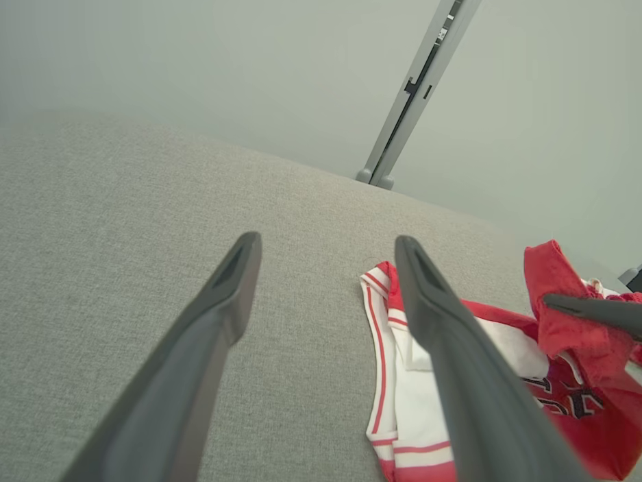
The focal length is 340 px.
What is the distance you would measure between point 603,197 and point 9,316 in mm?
1345

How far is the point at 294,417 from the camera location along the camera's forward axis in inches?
9.56

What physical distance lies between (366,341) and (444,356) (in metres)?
0.24

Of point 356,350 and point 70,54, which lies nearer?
point 356,350

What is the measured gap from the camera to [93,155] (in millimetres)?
376

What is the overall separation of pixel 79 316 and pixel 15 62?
0.89 meters

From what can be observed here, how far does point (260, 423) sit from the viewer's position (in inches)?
9.18

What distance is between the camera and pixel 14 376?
20.0 cm

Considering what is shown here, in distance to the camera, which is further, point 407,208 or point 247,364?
point 407,208

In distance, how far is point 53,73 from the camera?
0.76 meters

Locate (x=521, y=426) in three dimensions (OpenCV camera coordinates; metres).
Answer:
(0.034, 0.032, 0.057)

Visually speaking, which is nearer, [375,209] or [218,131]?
[375,209]

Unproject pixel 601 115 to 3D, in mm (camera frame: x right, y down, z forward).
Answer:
(747, -334, 853)

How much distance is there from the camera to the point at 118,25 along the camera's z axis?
2.308 feet

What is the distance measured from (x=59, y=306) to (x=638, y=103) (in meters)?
1.25

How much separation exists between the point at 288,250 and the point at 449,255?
0.771 ft

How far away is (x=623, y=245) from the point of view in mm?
1103

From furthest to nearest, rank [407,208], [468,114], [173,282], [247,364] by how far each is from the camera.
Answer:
[468,114] > [407,208] > [173,282] > [247,364]

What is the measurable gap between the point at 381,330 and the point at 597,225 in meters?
1.13

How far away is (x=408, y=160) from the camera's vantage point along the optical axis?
0.94m

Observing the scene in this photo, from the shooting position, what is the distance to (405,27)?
0.73m

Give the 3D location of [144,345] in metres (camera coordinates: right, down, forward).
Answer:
(-0.127, 0.076, 0.239)

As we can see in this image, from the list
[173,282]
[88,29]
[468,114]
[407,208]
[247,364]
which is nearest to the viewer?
[247,364]
